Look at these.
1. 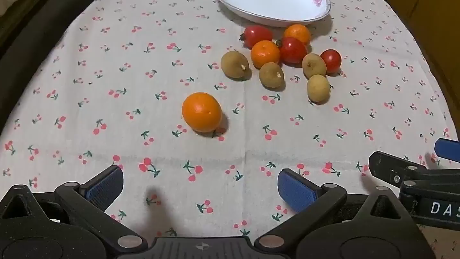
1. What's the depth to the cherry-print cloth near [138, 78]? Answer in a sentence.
In camera coordinates, the cherry-print cloth near [138, 78] has a depth of 256 mm.
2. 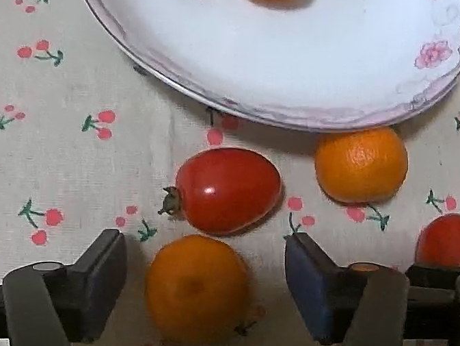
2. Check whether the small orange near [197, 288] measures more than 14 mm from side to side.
yep
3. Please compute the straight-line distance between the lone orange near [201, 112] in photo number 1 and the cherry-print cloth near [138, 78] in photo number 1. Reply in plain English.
Straight-line distance, the lone orange near [201, 112] in photo number 1 to the cherry-print cloth near [138, 78] in photo number 1: 98 mm.
